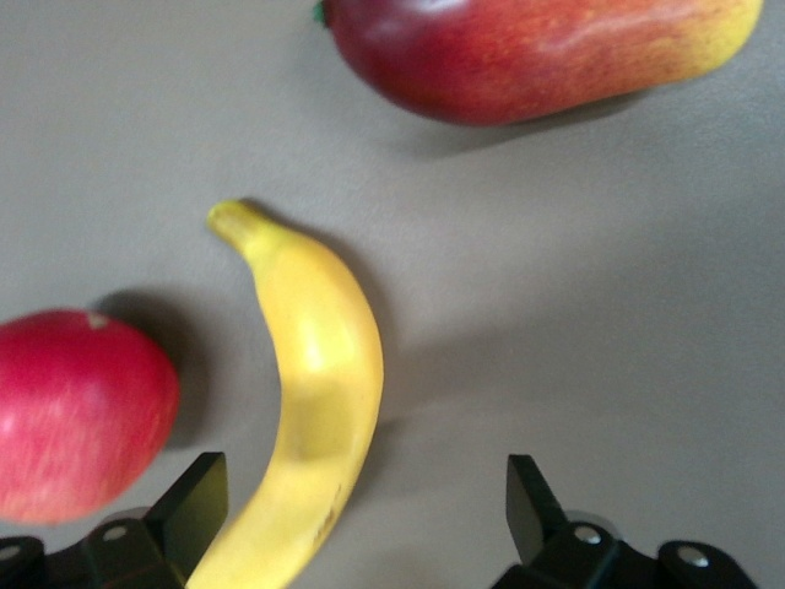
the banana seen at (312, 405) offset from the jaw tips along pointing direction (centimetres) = 1.0
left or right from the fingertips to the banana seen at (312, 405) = left
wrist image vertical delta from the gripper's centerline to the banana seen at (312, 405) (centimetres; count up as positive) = 2.3
